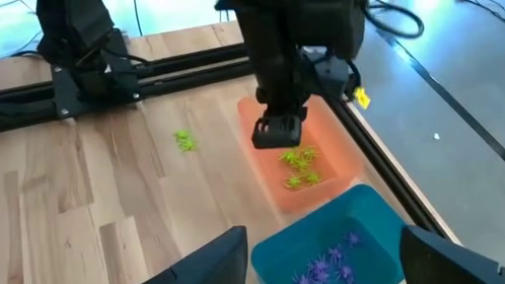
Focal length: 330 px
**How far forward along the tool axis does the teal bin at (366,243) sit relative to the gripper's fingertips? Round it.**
Roughly 30 centimeters.

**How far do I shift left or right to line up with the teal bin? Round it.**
Right by 8 centimeters.

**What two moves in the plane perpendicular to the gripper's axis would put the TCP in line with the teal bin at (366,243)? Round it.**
Right by 8 centimeters; down by 18 centimeters.

